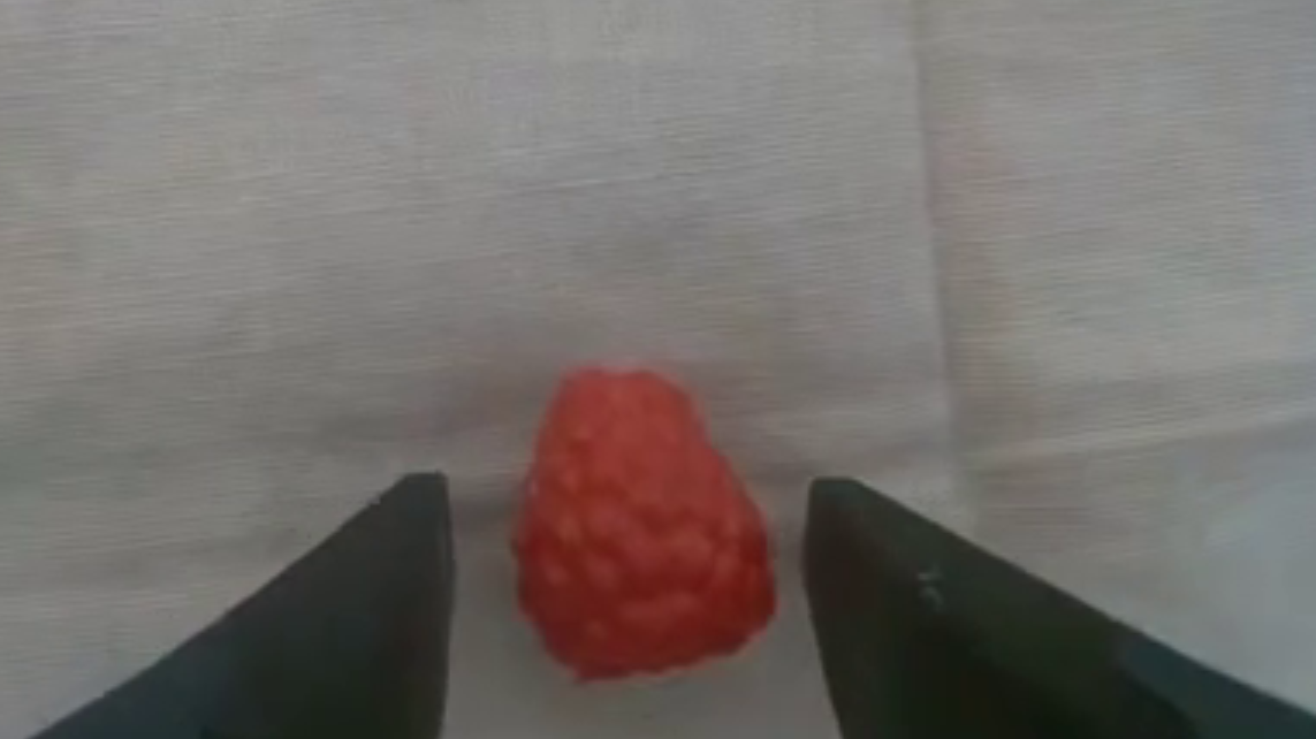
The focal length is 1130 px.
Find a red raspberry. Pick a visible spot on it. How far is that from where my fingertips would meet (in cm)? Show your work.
Where the fingertips would meet: at (651, 536), depth ≈ 10.9 cm
Red raspberry: at (640, 536), depth ≈ 9.5 cm
Ahead = object depth - fingertip depth = 9.5 - 10.9 = -1.4 cm
Right of the fingertips ≈ -0.2 cm
Down from the fingertips ≈ -0.2 cm
Distance = √(ahead² + right² + down²) = √((-1.4)² + (-0.2)² + (-0.2)²) = 1.4 cm
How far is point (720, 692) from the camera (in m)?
0.109
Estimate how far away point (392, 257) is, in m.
0.107
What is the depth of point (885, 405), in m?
0.109
